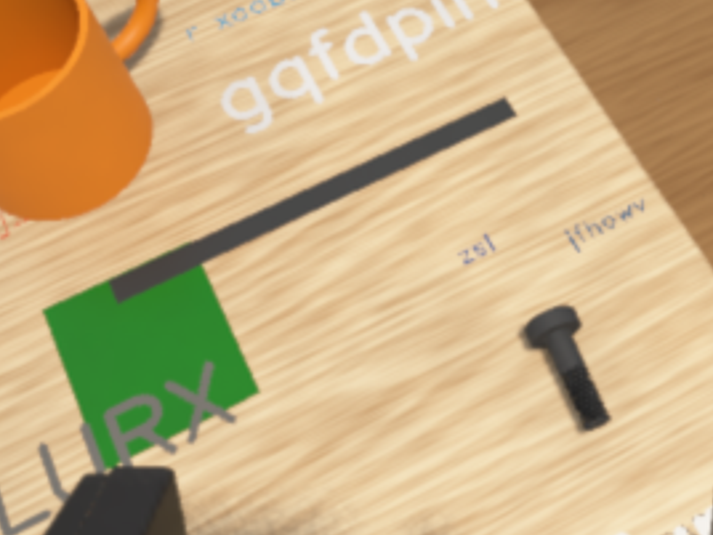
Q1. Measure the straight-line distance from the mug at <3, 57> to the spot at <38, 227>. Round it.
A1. 8 cm

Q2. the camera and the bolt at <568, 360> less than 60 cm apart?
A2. yes

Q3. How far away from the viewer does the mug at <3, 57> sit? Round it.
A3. 50 cm

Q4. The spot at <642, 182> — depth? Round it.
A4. 46 cm

